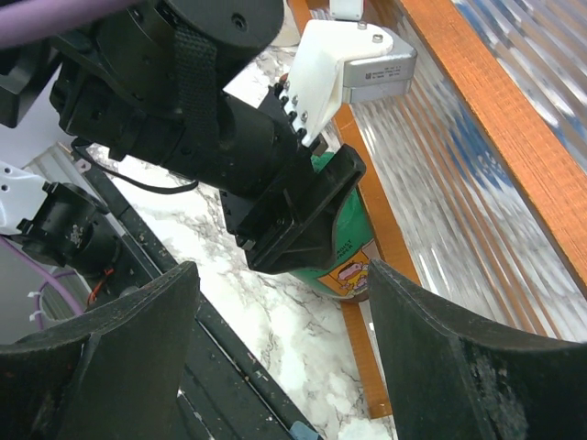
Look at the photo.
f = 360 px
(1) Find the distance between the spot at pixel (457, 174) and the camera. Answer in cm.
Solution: 46.9 centimeters.
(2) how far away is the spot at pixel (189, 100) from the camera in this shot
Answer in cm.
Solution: 13.9 centimeters.
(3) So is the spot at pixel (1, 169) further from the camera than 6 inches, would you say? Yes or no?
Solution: Yes.
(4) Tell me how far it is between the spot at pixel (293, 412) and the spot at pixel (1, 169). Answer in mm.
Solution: 388 millimeters.
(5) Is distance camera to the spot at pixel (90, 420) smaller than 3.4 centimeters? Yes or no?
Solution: No.
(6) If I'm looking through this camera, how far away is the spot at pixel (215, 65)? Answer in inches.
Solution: 4.8 inches.
